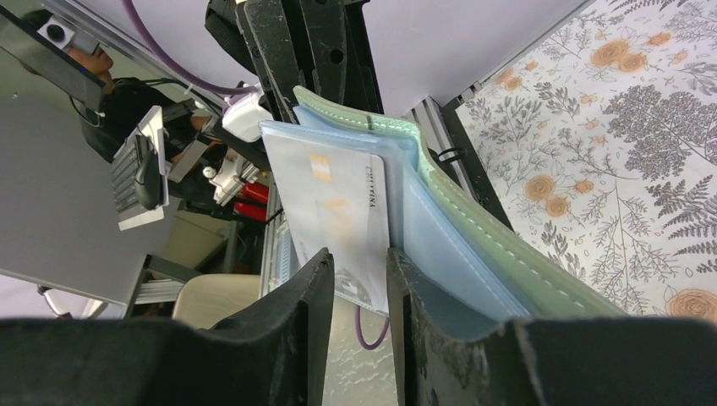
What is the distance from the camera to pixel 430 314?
0.257 feet

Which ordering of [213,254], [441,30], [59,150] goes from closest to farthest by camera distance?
[441,30], [59,150], [213,254]

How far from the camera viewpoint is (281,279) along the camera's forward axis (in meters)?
0.86

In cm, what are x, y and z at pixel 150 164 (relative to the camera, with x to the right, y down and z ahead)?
(-36.5, -7.4, 62.5)

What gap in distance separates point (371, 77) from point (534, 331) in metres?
0.22

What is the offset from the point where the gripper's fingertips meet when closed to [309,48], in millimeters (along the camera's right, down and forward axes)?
(-28, -105, 49)

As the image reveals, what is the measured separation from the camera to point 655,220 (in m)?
0.38

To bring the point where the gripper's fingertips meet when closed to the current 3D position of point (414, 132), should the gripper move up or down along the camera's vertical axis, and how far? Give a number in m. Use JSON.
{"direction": "up", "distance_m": 0.043}

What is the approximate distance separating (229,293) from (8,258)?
44.13 inches

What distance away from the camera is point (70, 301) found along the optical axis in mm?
2398

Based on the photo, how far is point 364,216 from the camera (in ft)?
0.46

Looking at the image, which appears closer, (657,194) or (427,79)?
(657,194)

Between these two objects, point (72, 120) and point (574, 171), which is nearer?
point (574, 171)

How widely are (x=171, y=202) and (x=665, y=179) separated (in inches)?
97.80

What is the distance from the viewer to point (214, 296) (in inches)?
55.01

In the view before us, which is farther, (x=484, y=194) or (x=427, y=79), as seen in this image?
(x=427, y=79)

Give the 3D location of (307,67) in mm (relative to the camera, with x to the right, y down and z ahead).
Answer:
(-30, -77, 199)

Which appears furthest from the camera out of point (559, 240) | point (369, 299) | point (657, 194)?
point (559, 240)

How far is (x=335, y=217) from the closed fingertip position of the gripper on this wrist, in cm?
1.7

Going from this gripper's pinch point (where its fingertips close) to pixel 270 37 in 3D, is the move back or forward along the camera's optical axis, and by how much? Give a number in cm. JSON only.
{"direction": "forward", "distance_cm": 4.6}

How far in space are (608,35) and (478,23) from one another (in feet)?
0.73

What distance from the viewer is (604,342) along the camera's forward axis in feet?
0.11

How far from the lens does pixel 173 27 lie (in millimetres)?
619

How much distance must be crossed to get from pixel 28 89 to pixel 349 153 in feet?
9.21

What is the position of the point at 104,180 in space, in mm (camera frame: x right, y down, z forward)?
(-1488, -154, 2092)

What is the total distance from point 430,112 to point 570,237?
40.7cm

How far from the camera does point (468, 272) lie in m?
0.10
